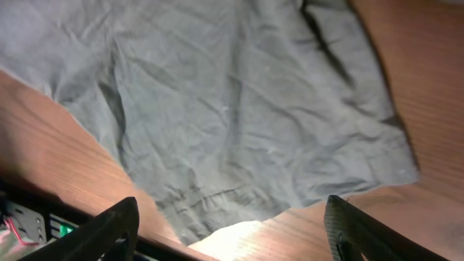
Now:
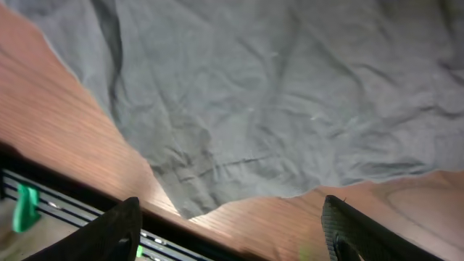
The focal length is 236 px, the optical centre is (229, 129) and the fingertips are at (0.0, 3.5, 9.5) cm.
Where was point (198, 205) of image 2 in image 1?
[193, 232]
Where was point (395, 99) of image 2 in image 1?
[328, 130]
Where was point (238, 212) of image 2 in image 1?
[231, 238]
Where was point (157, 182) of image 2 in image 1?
[161, 215]
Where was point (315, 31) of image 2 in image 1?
[254, 87]
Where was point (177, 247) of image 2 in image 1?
out of view
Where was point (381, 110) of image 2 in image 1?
[321, 140]
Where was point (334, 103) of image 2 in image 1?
[282, 138]
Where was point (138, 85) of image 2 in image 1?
[138, 140]
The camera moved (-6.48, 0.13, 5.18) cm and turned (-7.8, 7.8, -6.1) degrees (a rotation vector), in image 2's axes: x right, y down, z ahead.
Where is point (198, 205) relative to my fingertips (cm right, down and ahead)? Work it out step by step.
Same point in image 1: (193, 232)
Lens distortion: small
Corrected for the turn = (193, 232) rotated by (7.8, -7.8, 6.1) degrees = (153, 192)
Parallax in x = 153 - 198 = -45 px
Pixels from centre = 153 - 229 = -76 px
Depth = (focal length · move right - pixels from centre · move ahead) / parallax = (236 · (-6.48) - (-76) · 5.18) / (-45) = (-1529.28 - (-393.68)) / (-45) = -1135.6 / (-45) = 25.2 cm
Right of the camera = (x - centre x) · depth / focal length = (198 - 229) · 25.2 / 236 = -3.3 cm
Down from the camera = (y - centre y) · depth / focal length = (205 - 129) · 25.2 / 236 = 8.1 cm
Offset = (right, down, depth) - fingertips = (-3.3, 8.1, 25.2) - (0.0, 3.5, 9.5) = (-3.3, 4.6, 15.7) cm
Between the fingers? no
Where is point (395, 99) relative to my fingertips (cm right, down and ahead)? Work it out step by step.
Same point in image 1: (328, 130)
Lens distortion: small
Corrected for the turn = (328, 130) rotated by (7.8, -7.8, 6.1) degrees = (294, 107)
Parallax in x = 294 - 395 = -101 px
Pixels from centre = 294 - 229 = 65 px
Depth = (focal length · move right - pixels from centre · move ahead) / parallax = (236 · (-6.48) - 65 · 5.18) / (-101) = (-1529.28 - 336.7) / (-101) = -1865.98 / (-101) = 18.5 cm
Right of the camera = (x - centre x) · depth / focal length = (395 - 229) · 18.5 / 236 = 13.0 cm
Down from the camera = (y - centre y) · depth / focal length = (99 - 129) · 18.5 / 236 = -2.4 cm
Offset = (right, down, depth) - fingertips = (13.0, -2.4, 18.5) - (0.0, 3.5, 9.5) = (13.0, -5.9, 9.0) cm
Between the fingers? no
